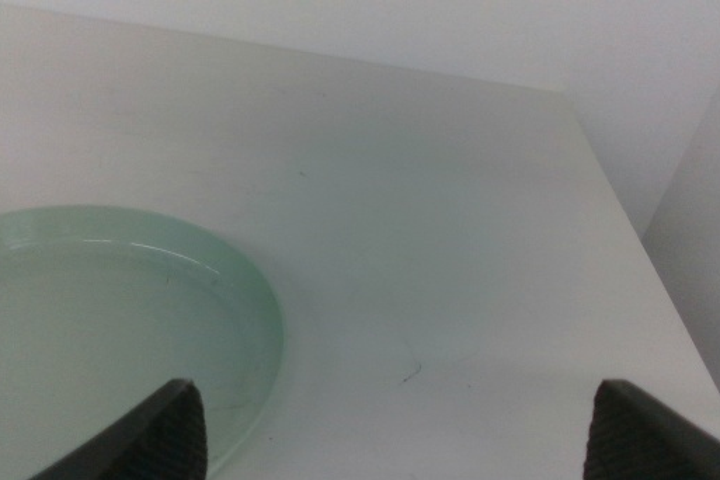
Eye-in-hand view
1. Find the left/right offset of the mint bowl at pixel x=61, y=323 relative to the tips of the gripper.
(A) right 15 cm
(B) left 15 cm
B
2. From the fingertips, how far forward (along the gripper axis) is the mint bowl at pixel x=61, y=323?
(A) 8 cm
(B) 2 cm
(C) 4 cm
(D) 16 cm
D
